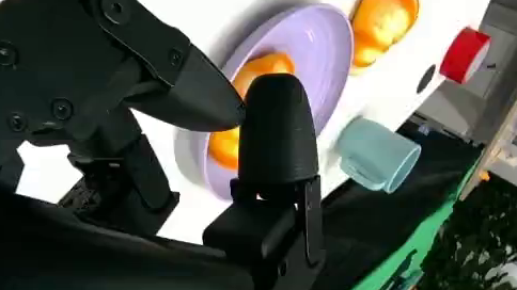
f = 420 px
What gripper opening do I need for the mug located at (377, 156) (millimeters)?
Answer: 115
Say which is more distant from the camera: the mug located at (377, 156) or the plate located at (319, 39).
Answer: mug
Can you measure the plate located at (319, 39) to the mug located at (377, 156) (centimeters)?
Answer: 22.0
